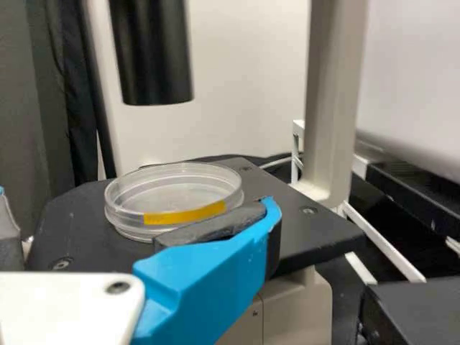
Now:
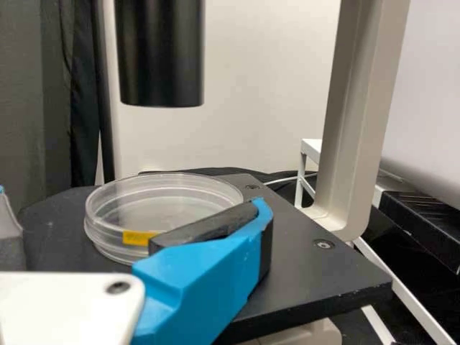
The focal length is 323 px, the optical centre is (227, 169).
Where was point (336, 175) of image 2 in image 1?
[318, 151]
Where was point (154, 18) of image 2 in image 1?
[145, 28]
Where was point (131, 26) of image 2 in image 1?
[126, 36]
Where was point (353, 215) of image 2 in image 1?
[335, 184]
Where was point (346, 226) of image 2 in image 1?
[330, 195]
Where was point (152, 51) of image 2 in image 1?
[146, 56]
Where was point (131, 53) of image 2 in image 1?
[128, 59]
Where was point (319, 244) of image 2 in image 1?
[304, 210]
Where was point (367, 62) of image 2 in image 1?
[336, 47]
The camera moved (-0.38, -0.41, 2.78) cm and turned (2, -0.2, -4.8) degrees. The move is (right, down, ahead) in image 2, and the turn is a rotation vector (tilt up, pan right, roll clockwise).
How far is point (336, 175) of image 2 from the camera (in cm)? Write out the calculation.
In image 1: (318, 151)
Lens distortion: small
With the camera's turn undone = (318, 151) rotated by (-2, 0.2, 4.8) degrees = (320, 170)
Parallax in x = 320 - 336 = -16 px
Pixels from centre = 320 - 227 = 93 px
Depth = (focal length * move right - pixels from centre * move ahead) / parallax = (323 * (-0.38) - 93 * 2.78) / (-16) = (-122.74 - 258.54) / (-16) = -381.28 / (-16) = 23.8 cm
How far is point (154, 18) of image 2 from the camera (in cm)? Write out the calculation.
In image 1: (145, 28)
Lens distortion: small
With the camera's turn undone = (145, 28) rotated by (-2, 0.2, 4.8) degrees = (159, 35)
Parallax in y = 35 - 18 = 17 px
Pixels from centre = 35 - 169 = -134 px
Depth = (focal length * move down - pixels from centre * move ahead) / parallax = (323 * (-0.41) - (-134) * 2.78) / 17 = (-132.43 - (-372.52)) / 17 = 240.09 / 17 = 14.1 cm
